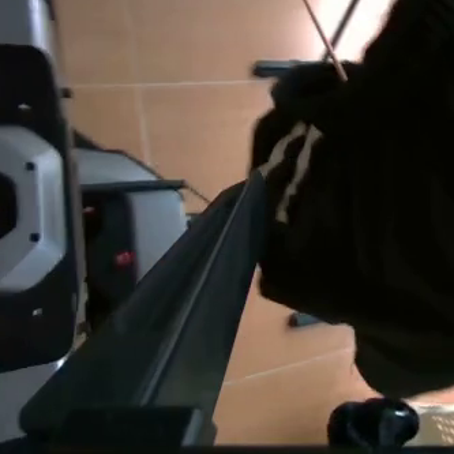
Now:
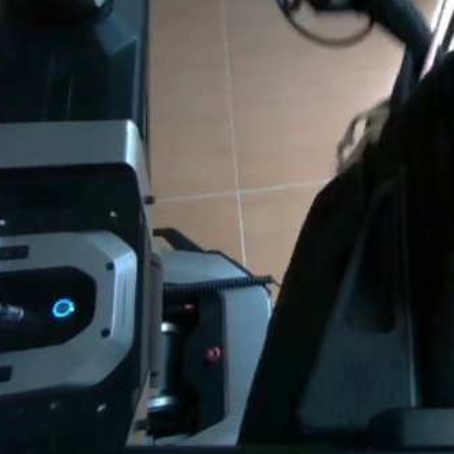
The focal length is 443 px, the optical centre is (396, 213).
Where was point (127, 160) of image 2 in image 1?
[36, 43]
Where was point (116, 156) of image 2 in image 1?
[22, 37]
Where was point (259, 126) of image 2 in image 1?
[160, 10]
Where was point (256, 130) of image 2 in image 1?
[157, 14]
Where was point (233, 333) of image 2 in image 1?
[144, 238]
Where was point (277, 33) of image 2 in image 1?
out of view
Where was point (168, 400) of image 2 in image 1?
hidden
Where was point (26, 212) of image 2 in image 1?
out of view
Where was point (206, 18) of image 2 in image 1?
out of view
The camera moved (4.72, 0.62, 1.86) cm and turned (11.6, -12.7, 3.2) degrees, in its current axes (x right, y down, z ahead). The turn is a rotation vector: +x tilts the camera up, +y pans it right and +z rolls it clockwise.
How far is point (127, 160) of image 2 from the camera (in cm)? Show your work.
Match in image 1: (36, 43)
Lens distortion: too large to triangulate
Depth ≈ 44.4 cm
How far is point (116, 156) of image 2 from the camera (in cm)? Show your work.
Match in image 1: (22, 37)
Lens distortion: too large to triangulate
Depth ≈ 44.3 cm
